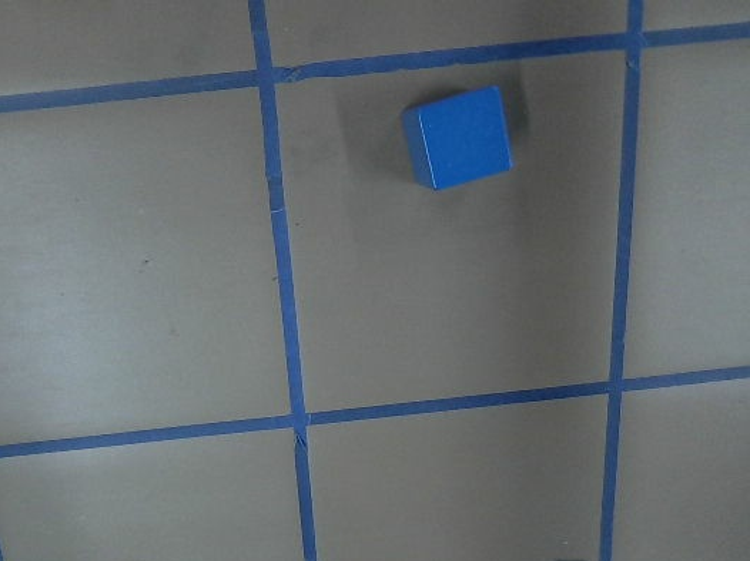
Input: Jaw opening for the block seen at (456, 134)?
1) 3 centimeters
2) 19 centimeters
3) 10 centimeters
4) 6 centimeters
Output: 4) 6 centimeters
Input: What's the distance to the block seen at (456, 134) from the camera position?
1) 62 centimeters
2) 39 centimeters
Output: 2) 39 centimeters
